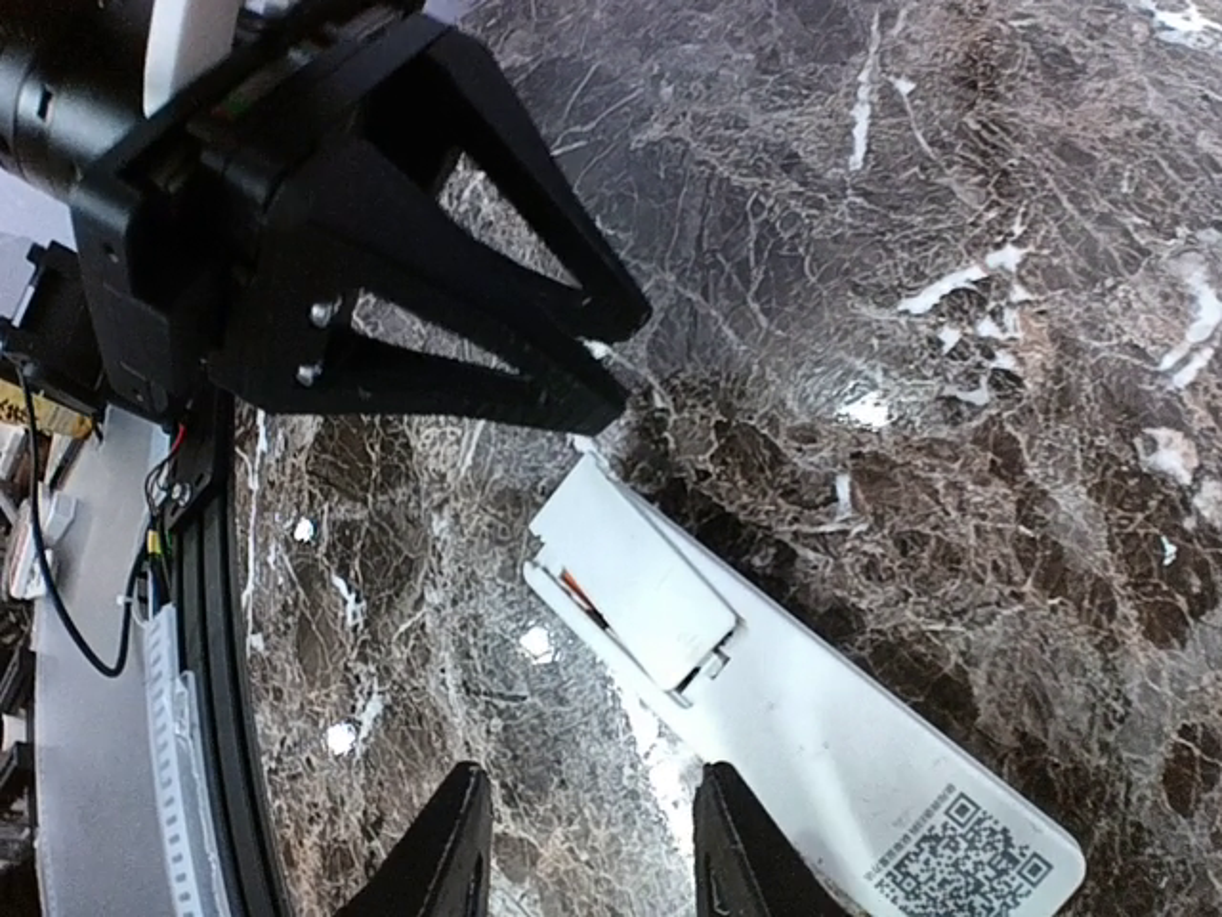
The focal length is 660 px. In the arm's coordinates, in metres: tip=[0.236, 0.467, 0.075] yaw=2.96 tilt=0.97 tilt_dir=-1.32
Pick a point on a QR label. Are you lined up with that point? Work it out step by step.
QR label: pixel (965, 868)
Going straight down, the gripper lands at: (735, 764)
Error right in the picture ≈ 0.054 m
Error up in the picture ≈ -0.023 m
Picture right, in the arm's axes = (cos(yaw), sin(yaw)) = (cos(2.96), sin(2.96)) = (-0.984, 0.181)
Picture up, in the arm's axes = (-sin(yaw), cos(yaw)) = (-0.181, -0.984)
Move = error right × picture right + error up × picture up = 0.054 × (-0.984, 0.181) + (-0.023) × (-0.181, -0.984) = (-0.049, 0.032) m
Target = tip + move = (0.236, 0.467) + (-0.049, 0.032) = (0.187, 0.499) m
Distance to move = √((-0.049)² + 0.032²) = 0.059 m
Lined up (within 0.02 m)? 0.059 ≥ 0.02, so no
